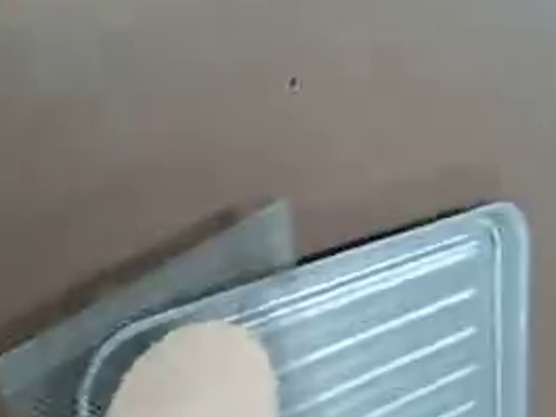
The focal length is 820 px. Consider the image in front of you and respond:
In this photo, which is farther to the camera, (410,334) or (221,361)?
(410,334)

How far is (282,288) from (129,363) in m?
0.079

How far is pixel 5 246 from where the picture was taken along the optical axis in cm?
24.7

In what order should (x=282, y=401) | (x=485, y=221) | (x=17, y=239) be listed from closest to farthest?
(x=17, y=239) → (x=282, y=401) → (x=485, y=221)

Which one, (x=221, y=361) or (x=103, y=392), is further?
(x=221, y=361)

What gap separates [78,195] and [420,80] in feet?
0.585

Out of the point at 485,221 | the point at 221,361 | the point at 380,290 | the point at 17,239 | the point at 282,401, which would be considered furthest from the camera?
the point at 485,221

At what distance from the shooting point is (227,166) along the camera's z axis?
1.007 ft

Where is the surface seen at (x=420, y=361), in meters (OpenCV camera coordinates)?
(0.067, 0.074, 0.394)

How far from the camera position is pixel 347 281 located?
0.353 meters

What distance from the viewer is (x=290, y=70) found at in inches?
12.79

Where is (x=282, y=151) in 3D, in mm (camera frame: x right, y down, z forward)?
(1, -21, 325)

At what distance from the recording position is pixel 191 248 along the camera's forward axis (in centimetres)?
29.8

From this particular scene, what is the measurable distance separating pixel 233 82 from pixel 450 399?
0.673 ft

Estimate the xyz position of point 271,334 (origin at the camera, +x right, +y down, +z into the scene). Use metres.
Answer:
(-0.003, 0.050, 0.323)

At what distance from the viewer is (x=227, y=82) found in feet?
0.997

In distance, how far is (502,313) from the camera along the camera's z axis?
0.432 m

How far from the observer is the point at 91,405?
25.6cm

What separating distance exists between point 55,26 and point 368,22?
0.145 m

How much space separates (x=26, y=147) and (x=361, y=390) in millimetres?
193

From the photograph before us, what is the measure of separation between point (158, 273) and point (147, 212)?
2.2 centimetres

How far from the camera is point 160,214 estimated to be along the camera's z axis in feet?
0.941
